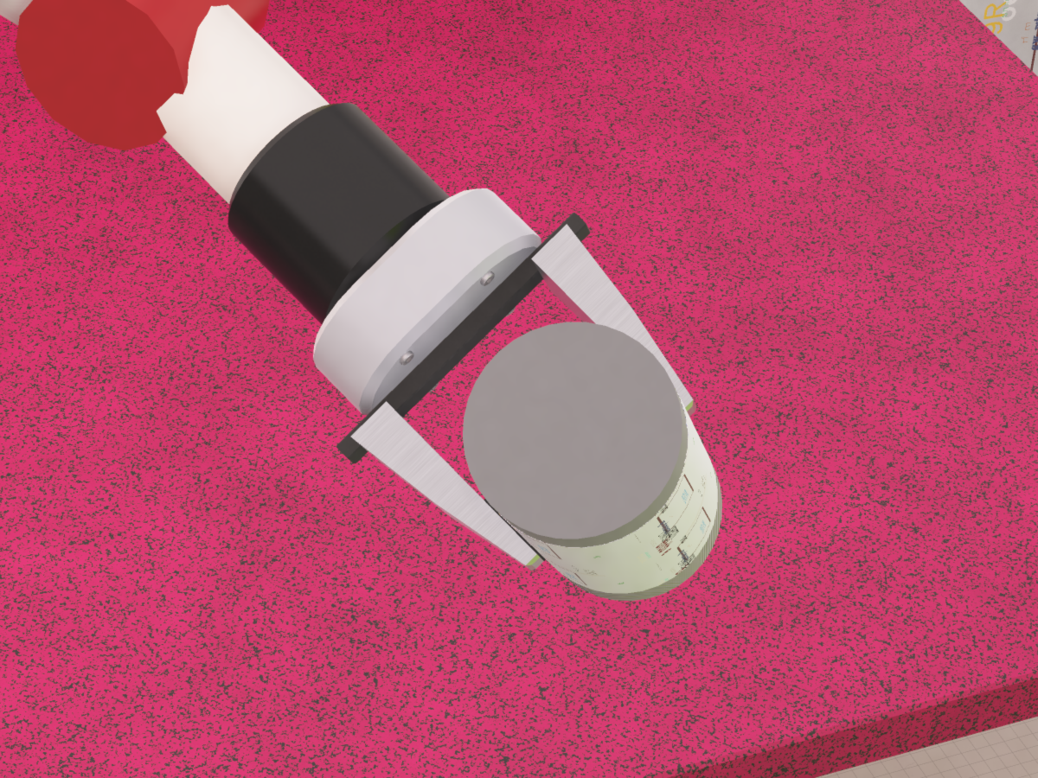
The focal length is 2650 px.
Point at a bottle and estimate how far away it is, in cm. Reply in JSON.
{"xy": [593, 460], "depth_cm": 70.5}
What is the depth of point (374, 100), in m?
1.558
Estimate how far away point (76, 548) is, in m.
1.237
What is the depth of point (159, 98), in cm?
82.7
